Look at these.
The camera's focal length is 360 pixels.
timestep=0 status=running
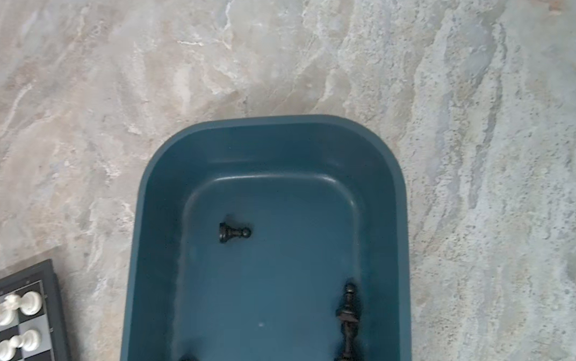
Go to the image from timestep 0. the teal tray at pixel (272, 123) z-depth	24.6 cm.
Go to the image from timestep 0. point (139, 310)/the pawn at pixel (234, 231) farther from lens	The pawn at pixel (234, 231).
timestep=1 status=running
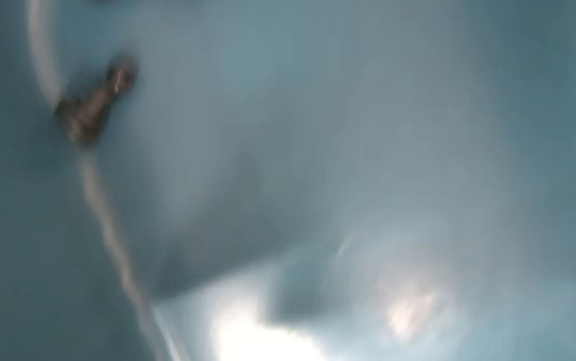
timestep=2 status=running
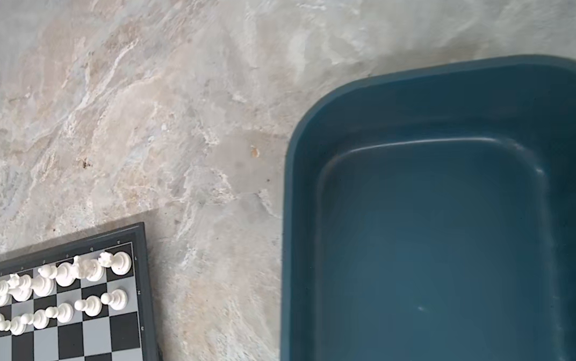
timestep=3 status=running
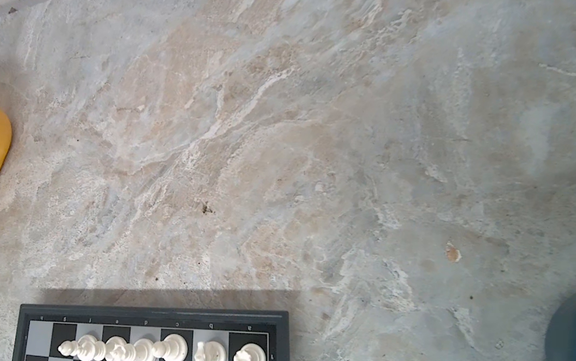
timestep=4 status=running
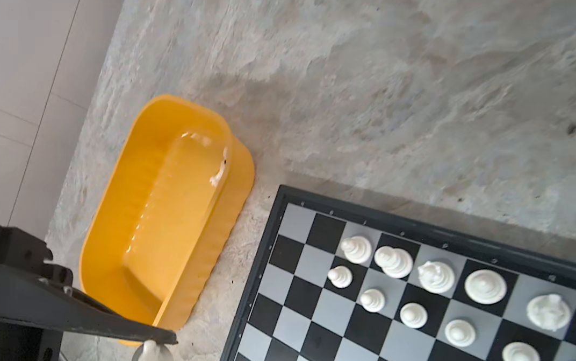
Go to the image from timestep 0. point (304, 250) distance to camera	28.3 cm.
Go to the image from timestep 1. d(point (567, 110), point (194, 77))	9.3 cm.
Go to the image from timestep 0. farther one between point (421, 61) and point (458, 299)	Point (421, 61).
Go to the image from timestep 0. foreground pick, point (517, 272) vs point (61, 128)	Point (517, 272).
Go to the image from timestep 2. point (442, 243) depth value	27.6 cm.
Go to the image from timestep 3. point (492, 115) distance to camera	29.4 cm.
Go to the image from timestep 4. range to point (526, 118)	31.2 cm.
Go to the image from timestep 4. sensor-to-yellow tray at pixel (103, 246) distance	42.2 cm.
